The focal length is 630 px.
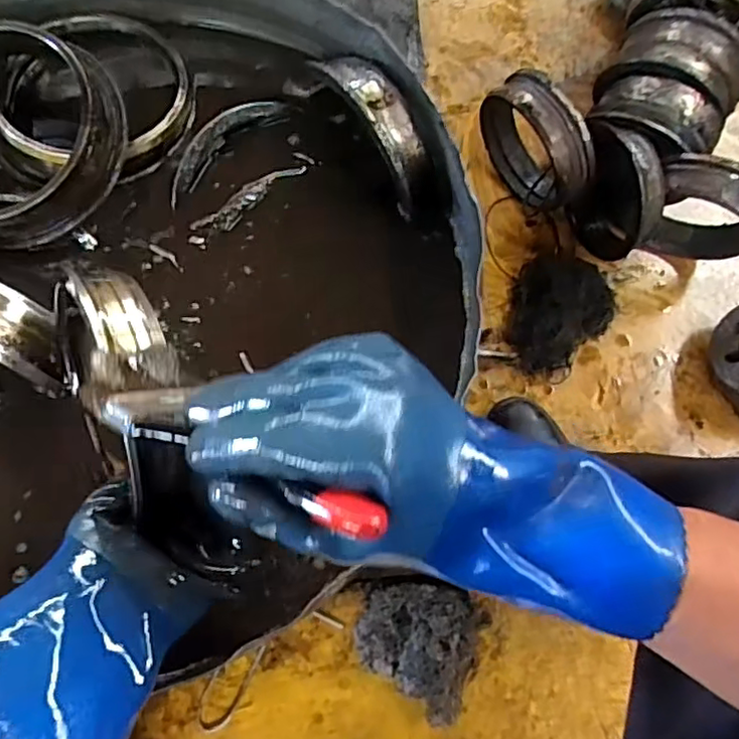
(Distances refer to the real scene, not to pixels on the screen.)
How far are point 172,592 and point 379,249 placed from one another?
0.310 metres

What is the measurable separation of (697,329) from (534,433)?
32.2 centimetres

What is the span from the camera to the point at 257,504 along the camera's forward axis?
273 mm

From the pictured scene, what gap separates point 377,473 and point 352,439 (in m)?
0.017

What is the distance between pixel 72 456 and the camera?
19.20 inches

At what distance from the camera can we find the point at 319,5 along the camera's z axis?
508 mm

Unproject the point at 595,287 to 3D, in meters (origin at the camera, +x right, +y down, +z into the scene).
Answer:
(0.311, -0.113, 0.867)

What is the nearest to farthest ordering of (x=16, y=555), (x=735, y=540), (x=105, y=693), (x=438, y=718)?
1. (x=735, y=540)
2. (x=105, y=693)
3. (x=16, y=555)
4. (x=438, y=718)

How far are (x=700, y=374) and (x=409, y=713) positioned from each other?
23.90 inches

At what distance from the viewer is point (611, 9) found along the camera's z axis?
1.003m

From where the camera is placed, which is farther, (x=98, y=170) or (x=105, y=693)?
(x=98, y=170)

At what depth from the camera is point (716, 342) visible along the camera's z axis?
879mm

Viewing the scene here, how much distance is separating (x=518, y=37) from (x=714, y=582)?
0.961m

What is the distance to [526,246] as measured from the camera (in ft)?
3.027

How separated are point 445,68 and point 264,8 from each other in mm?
524

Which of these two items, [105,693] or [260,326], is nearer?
[105,693]

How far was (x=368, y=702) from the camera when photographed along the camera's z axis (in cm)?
77.2

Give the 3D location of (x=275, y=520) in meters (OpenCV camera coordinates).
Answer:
(-0.041, 0.066, 0.274)

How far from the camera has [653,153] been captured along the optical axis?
763mm

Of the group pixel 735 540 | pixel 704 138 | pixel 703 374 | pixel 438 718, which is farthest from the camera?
pixel 703 374

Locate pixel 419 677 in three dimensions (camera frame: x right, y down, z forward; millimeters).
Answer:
(56, 347, 711)

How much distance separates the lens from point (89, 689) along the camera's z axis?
33.5 centimetres

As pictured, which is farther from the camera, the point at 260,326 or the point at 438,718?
the point at 438,718
